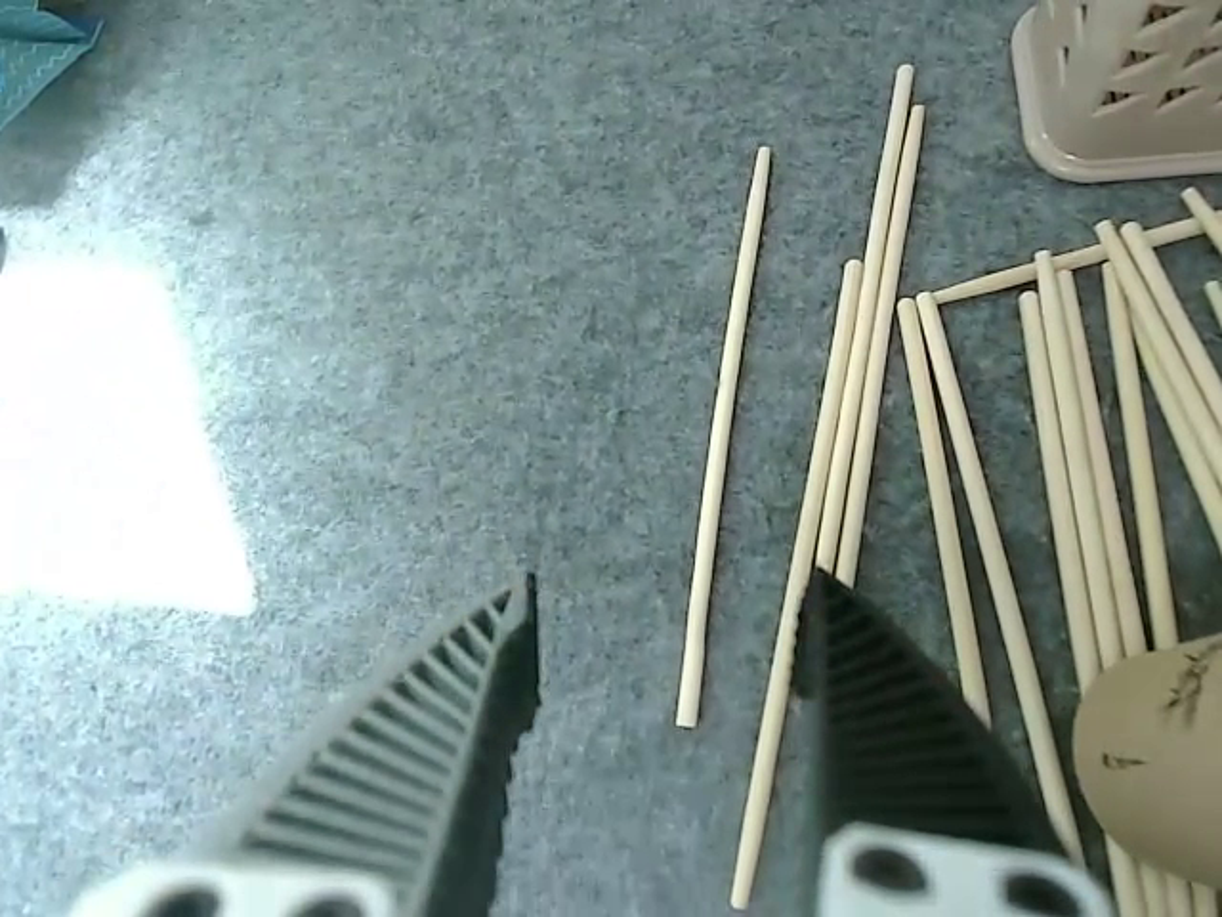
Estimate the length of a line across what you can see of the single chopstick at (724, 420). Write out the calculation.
Actual span ~ 19.2 cm
Edges: (684, 727), (760, 147)
Apparent span = sqrt((760 - 684)**2 + (727 - 147)**2) = 585 px
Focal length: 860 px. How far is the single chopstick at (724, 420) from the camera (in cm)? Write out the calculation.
Depth = focal length * actual span / apparent span = 860 * 19.2 / 585 = 28.2 cm
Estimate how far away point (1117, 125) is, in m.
0.253
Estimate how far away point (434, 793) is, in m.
0.087
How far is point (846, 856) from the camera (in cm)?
7.6
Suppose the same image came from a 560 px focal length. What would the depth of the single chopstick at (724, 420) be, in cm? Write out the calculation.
Depth = focal length * actual span / apparent span = 560 * 19.2 / 585 = 18.4 cm
